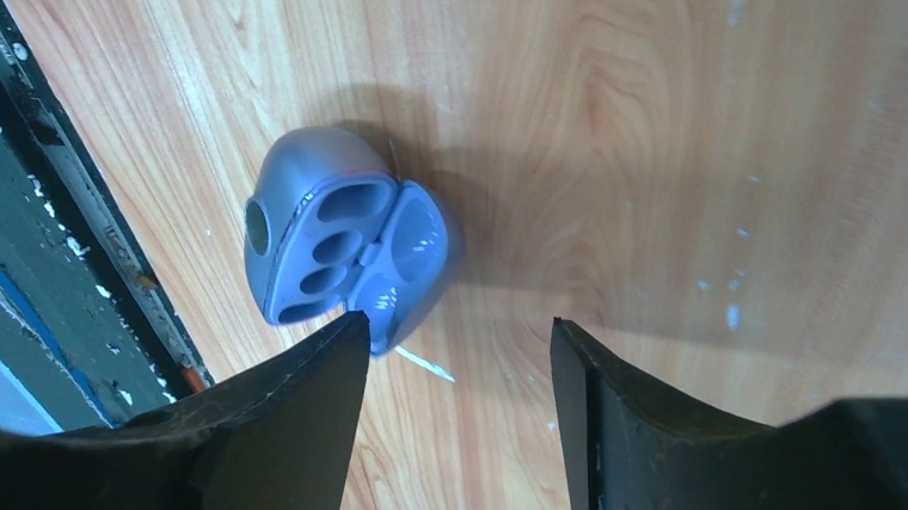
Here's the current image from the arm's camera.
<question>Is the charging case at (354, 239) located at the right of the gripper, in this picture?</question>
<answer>No.</answer>
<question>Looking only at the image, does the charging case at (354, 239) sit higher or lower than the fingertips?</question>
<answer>Higher.</answer>
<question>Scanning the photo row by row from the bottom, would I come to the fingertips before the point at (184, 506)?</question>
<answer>No.</answer>
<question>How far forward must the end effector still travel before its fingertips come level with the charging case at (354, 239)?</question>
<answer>About 12 mm.</answer>
